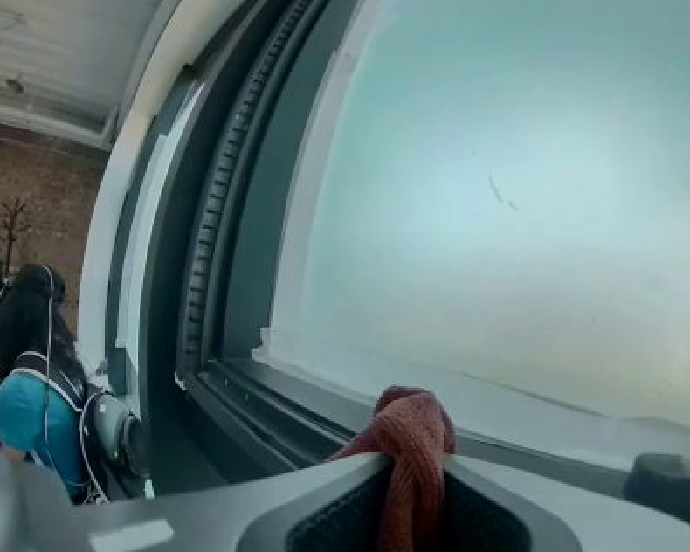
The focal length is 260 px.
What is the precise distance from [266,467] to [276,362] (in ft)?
0.467

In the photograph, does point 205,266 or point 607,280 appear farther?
point 205,266

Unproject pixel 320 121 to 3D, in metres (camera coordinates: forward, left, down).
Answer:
(0.307, 0.035, -0.181)

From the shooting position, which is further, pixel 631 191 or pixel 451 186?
pixel 451 186

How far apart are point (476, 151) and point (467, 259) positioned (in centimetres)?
8.2

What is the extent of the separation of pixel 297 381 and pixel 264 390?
33mm

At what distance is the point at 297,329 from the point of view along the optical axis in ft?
0.862

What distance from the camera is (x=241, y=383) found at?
0.680ft

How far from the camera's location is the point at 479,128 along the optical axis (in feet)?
0.563

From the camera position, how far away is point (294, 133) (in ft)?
1.001

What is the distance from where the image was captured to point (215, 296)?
0.865ft

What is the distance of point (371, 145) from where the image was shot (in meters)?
0.242

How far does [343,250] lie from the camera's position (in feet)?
0.782

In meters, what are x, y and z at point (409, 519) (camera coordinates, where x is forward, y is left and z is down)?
(0.065, -0.018, 0.083)

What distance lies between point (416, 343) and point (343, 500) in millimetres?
125

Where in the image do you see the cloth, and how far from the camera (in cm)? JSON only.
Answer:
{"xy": [406, 535], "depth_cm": 6.3}

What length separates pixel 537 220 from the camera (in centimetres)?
13.3

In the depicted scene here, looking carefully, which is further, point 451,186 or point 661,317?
point 451,186
